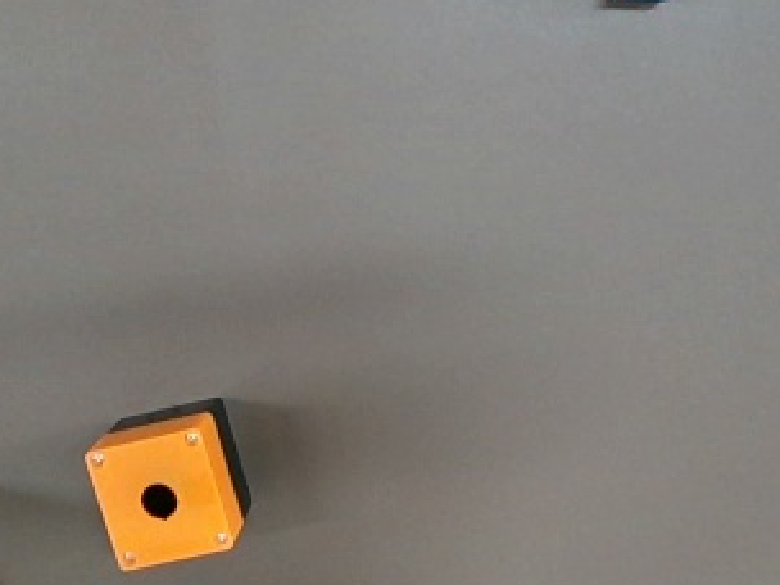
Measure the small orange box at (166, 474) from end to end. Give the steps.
Actual span ≈ 8.9 cm
Opposite edges: (150, 415), (189, 558)
Span in pixels = √((189 - 150)² + (558 - 415)²) = 148 px
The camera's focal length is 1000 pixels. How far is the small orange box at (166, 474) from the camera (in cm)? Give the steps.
Depth = focal length × actual span / span in pixels = 1000 × 8.9 / 148 = 60.1 cm
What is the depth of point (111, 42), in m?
0.598
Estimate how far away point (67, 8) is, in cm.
59.5
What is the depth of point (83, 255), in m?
0.622
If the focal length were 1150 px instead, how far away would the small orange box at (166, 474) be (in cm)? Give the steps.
Depth = focal length × actual span / span in pixels = 1150 × 8.9 / 148 = 69.2 cm
